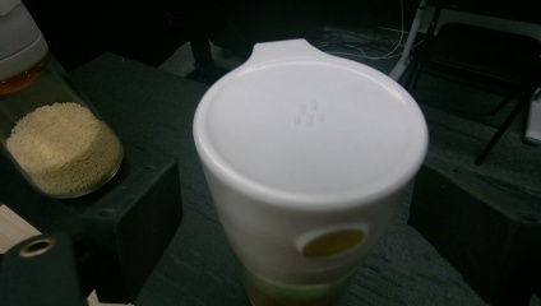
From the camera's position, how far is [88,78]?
1.087 ft

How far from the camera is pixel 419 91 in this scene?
191.7 cm

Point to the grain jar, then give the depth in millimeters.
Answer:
(60, 149), 183 millimeters

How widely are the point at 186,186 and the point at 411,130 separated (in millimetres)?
178

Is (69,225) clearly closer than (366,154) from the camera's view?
No

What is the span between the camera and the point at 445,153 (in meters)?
1.516

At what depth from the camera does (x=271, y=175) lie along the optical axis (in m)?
0.072

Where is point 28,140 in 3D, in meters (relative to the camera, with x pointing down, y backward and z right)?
(-0.008, -0.173, -0.151)

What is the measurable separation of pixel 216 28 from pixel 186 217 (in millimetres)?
1887

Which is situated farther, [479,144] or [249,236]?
[479,144]

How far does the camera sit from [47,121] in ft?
0.568

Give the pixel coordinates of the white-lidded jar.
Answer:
(309, 167)

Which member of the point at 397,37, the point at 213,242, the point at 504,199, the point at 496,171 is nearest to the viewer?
the point at 504,199

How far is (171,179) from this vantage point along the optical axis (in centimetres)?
8.7

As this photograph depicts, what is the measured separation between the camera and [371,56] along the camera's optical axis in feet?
7.688

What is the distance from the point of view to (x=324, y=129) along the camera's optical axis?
0.082m

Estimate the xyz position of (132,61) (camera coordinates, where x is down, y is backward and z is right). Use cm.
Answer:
(-11.8, -35.4, -17.6)

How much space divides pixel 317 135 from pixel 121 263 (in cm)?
5.9

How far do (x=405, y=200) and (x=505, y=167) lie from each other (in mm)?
1721
